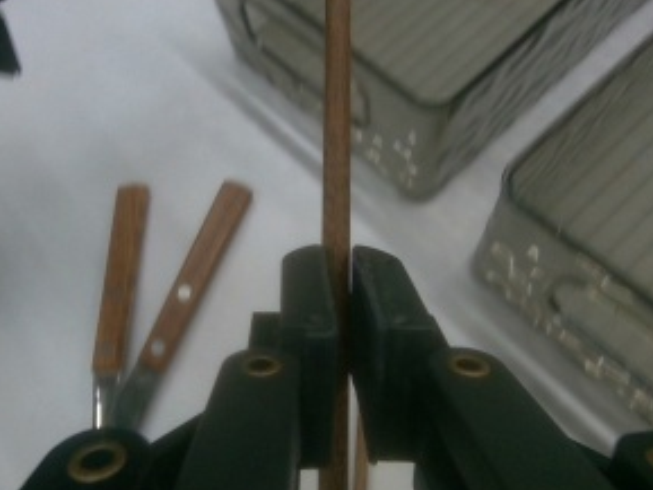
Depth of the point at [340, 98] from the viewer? 94 millimeters
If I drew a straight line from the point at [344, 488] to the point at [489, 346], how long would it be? 142 millimeters
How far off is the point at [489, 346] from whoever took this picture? 215 millimeters
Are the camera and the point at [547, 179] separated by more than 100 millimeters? Yes
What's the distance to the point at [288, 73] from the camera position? 239 millimeters
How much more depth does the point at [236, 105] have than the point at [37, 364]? 45 millimeters
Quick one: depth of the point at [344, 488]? 89 millimeters
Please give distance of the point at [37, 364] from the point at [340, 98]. 215 millimeters
